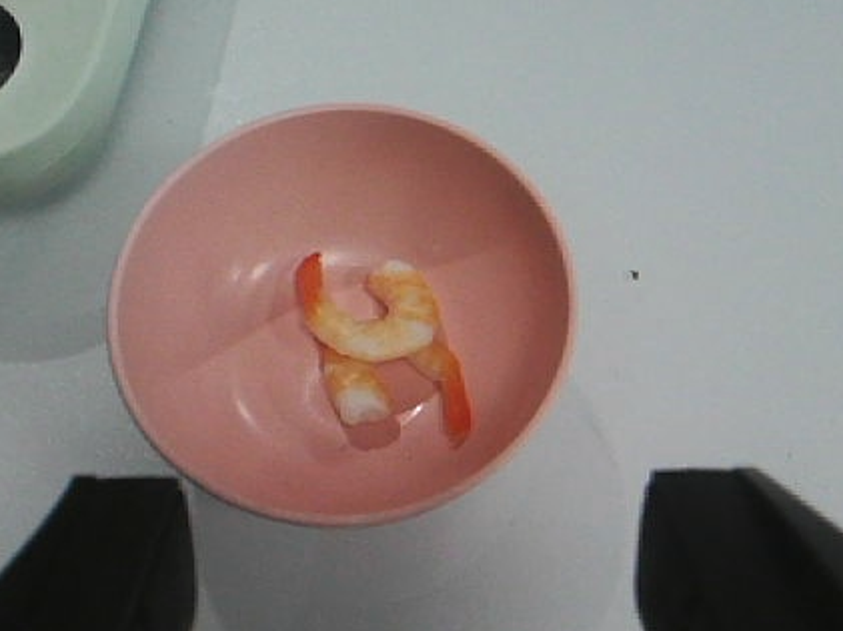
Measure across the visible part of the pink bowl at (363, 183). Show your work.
Physical size ≈ 13.2 cm
Edges: (109, 314), (573, 314)
Apparent size = 573 − 109 = 464 px
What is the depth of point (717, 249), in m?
0.36
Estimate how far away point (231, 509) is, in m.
0.32
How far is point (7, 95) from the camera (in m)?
0.32
